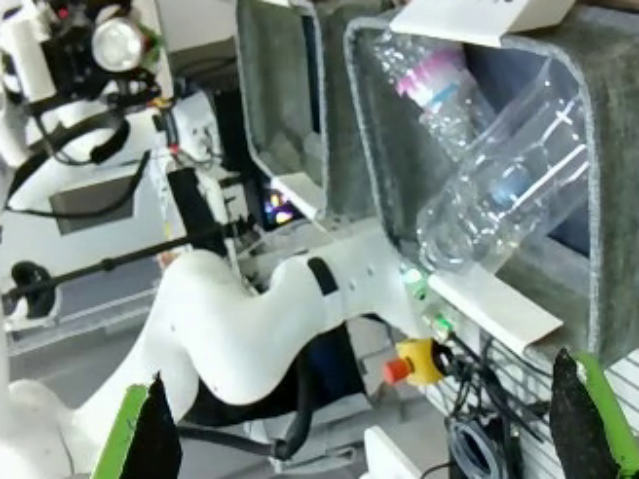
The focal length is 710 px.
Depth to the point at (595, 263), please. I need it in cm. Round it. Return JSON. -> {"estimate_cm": 38}
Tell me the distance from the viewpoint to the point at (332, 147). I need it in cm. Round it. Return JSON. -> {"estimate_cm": 68}
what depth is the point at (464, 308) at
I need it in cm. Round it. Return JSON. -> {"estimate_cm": 55}
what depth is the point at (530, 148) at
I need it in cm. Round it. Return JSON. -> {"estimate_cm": 48}
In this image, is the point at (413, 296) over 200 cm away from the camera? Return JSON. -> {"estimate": false}
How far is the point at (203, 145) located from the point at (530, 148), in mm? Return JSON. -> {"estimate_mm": 1614}
